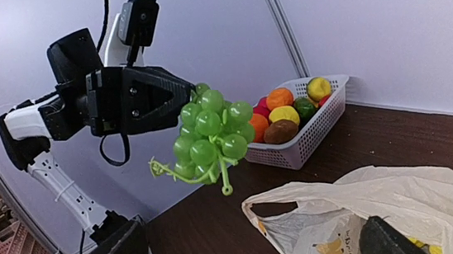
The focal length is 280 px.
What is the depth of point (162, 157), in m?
0.756
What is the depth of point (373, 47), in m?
0.703
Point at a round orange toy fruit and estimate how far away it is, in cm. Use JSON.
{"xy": [282, 97], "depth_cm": 73.1}
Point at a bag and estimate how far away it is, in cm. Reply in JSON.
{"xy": [321, 250], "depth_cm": 29.0}
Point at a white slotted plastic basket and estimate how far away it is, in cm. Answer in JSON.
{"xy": [291, 155], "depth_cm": 62.4}
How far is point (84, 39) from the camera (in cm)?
29.6
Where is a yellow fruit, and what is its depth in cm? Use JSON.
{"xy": [318, 87], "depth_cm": 78.9}
